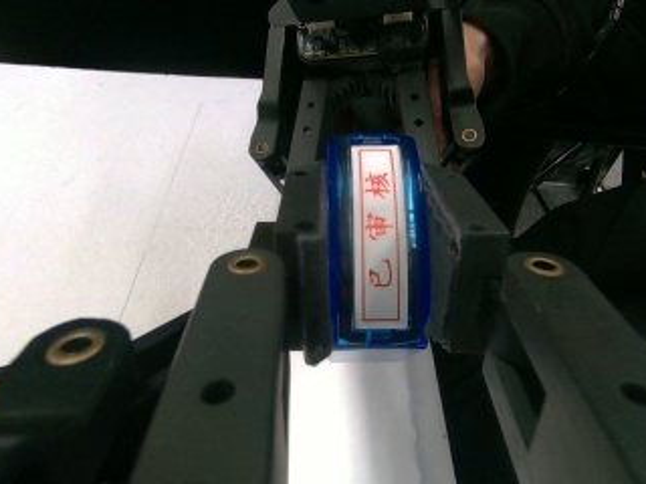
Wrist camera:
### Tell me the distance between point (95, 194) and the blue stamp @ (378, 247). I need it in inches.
13.1in

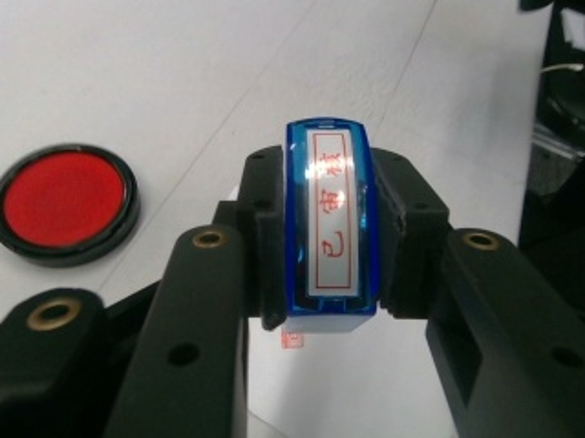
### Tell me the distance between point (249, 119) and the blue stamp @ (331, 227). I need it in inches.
7.1in

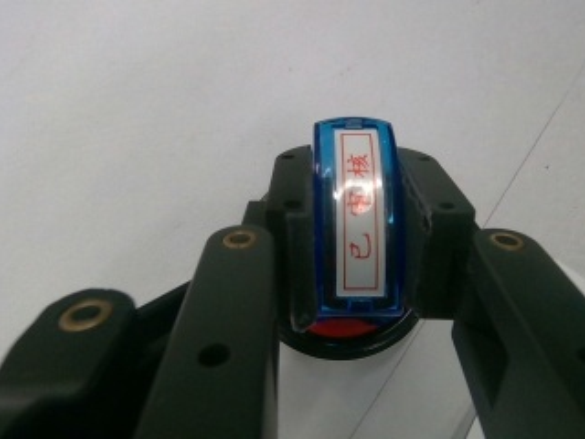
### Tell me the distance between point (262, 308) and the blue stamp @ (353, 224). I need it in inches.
1.7in

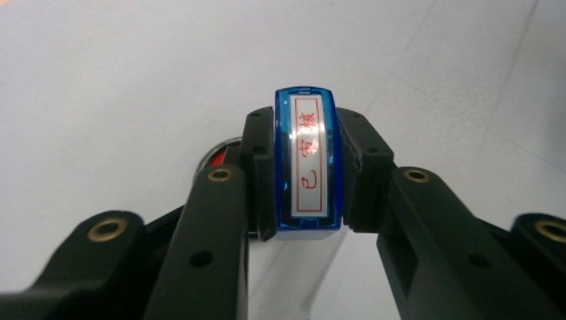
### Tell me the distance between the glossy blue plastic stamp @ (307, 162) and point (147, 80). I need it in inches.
6.9in

